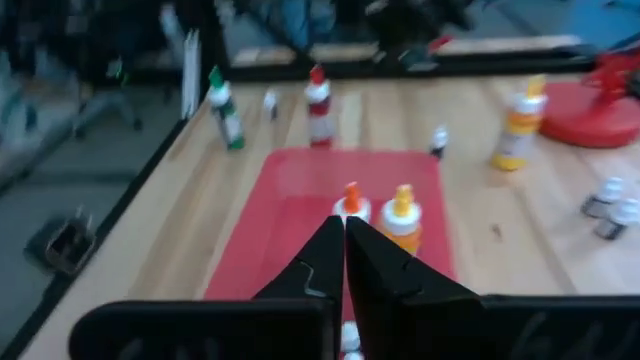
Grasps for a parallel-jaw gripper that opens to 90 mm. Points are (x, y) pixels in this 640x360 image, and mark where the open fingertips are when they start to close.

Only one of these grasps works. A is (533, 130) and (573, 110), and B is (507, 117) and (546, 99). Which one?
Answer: B

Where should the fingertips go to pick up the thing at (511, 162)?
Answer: [[497, 97], [557, 118]]

